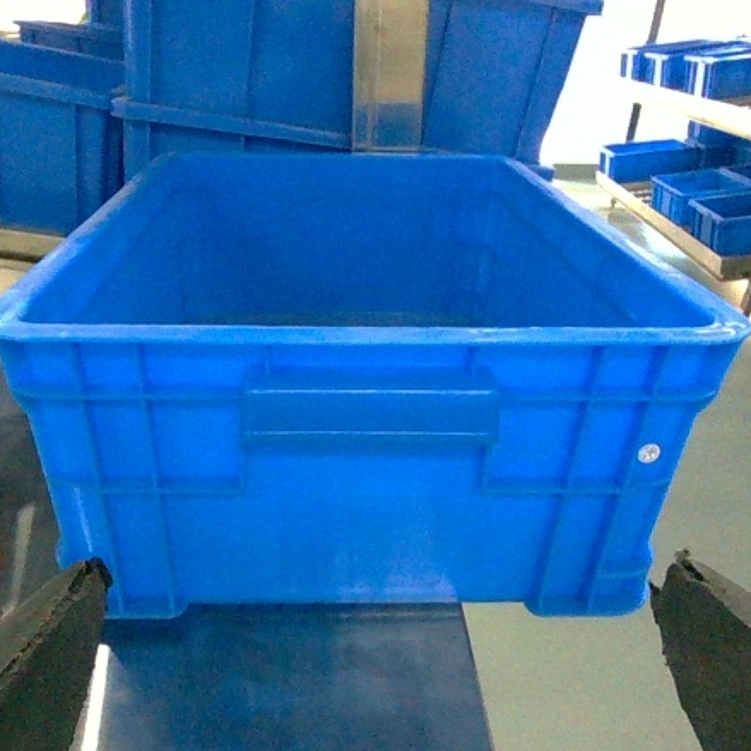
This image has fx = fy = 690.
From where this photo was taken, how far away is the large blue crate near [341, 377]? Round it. I'd say 29 cm.
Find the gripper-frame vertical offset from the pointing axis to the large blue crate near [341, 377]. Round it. It's 6 cm down.
